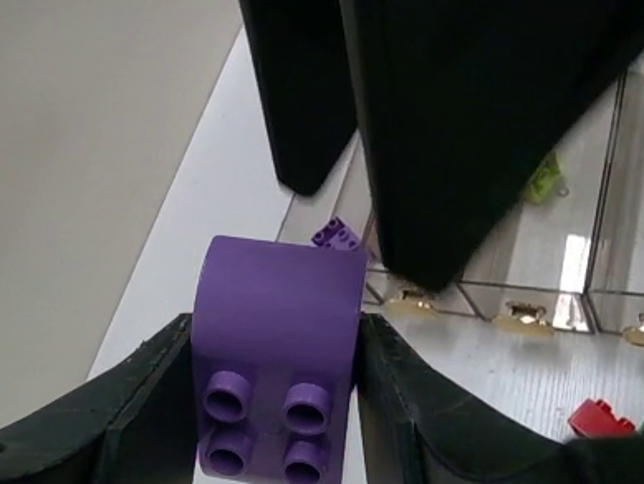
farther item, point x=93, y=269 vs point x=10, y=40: point x=93, y=269
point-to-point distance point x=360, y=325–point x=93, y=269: 549 millimetres
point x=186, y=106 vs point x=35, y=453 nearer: point x=35, y=453
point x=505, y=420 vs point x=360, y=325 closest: point x=505, y=420
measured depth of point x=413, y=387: 97 millimetres
